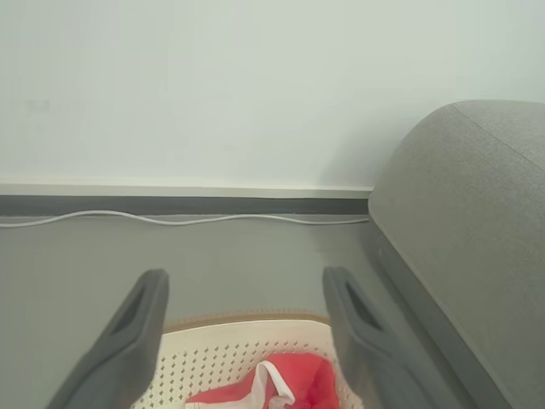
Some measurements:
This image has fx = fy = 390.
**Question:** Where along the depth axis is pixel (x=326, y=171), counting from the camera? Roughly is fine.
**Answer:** Somewhere near 33in.

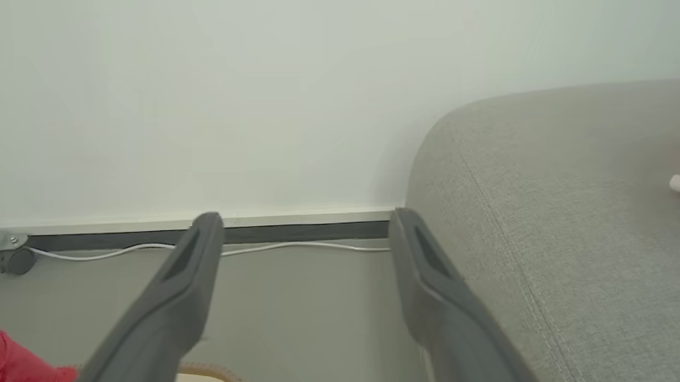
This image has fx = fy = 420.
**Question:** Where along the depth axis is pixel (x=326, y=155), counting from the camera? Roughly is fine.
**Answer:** Somewhere near 29in.

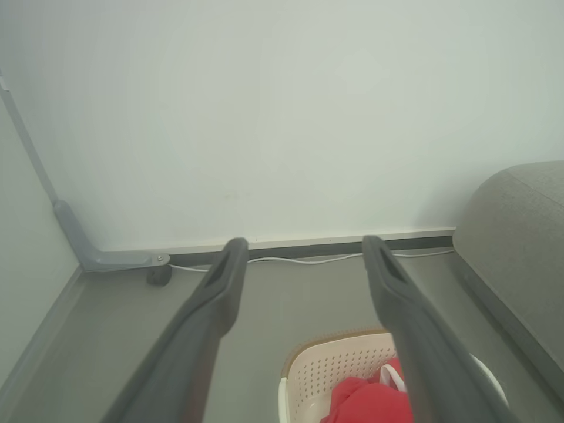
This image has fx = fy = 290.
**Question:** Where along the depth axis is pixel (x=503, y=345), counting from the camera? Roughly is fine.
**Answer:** Somewhere near 22in.

